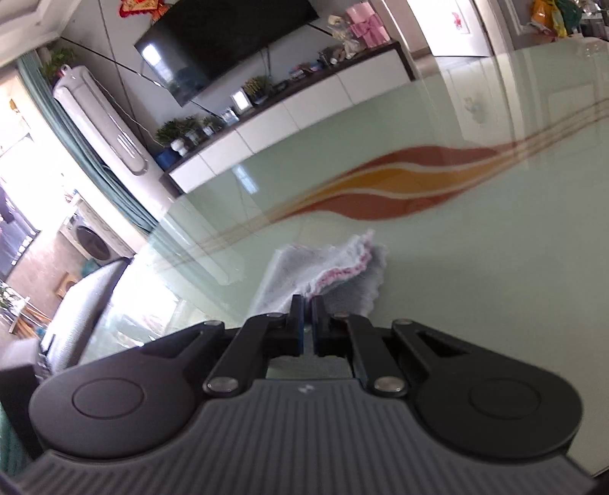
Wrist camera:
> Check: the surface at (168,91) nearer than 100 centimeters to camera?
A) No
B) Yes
A)
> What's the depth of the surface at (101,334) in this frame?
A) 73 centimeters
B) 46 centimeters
B)
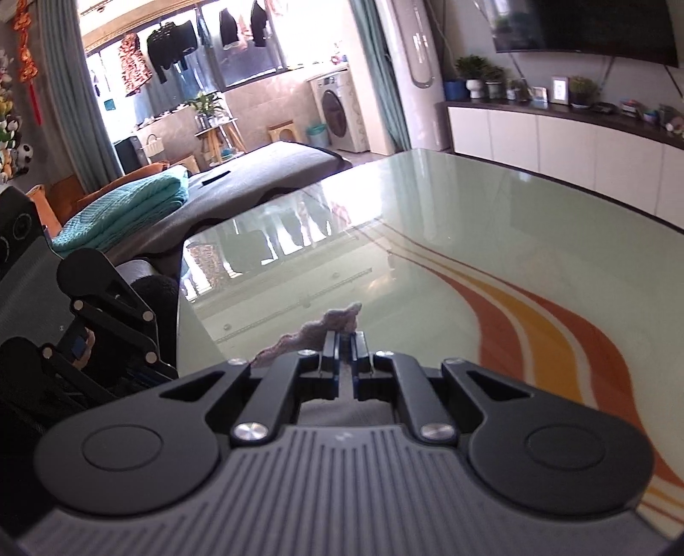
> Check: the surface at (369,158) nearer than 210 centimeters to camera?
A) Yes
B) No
B)
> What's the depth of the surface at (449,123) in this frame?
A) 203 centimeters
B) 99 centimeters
A)
